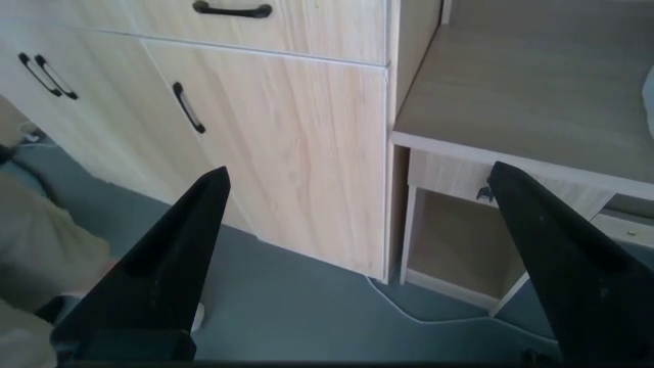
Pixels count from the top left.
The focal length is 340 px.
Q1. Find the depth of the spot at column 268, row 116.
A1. 0.589 m

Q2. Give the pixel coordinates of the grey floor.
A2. column 307, row 296

